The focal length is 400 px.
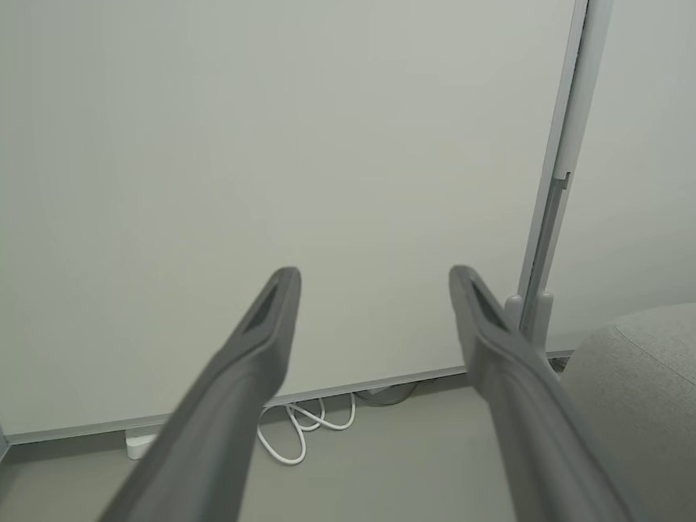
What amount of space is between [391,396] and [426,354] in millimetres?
136

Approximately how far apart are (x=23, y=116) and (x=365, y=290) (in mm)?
553

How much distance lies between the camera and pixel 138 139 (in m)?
0.566

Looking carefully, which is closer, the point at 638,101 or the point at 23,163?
the point at 23,163

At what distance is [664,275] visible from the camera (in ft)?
3.000

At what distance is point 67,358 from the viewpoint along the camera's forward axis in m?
0.662

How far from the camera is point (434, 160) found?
0.670 metres

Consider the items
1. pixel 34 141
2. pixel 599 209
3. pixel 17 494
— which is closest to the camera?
pixel 34 141

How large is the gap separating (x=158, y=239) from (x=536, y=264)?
2.353ft

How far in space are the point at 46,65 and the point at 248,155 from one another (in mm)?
266

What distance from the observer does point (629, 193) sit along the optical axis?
0.789m

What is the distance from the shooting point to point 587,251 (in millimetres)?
826

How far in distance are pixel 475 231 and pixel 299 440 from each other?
1.732 ft

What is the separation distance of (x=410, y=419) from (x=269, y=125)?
0.637 meters

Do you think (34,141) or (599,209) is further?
(599,209)

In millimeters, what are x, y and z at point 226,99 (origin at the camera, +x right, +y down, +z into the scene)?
(-171, -229, 570)

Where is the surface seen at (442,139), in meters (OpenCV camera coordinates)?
(0.162, -0.208, 0.658)

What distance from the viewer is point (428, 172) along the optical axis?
0.676 meters

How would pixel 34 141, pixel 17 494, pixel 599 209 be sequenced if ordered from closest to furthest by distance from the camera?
pixel 34 141, pixel 17 494, pixel 599 209

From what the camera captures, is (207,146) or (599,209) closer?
(207,146)

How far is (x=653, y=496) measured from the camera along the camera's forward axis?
1.413ft

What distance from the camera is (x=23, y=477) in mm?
707

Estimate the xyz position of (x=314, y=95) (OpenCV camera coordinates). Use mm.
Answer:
(-49, -249, 591)
